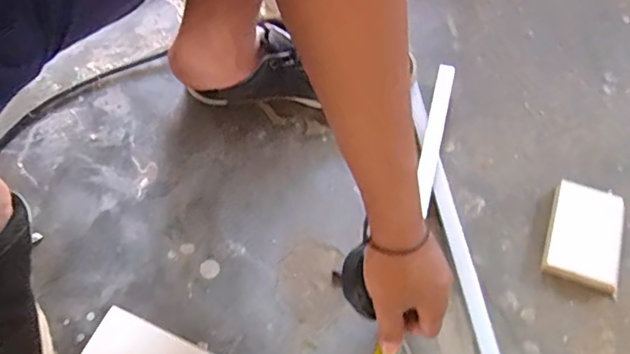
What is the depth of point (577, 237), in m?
0.528
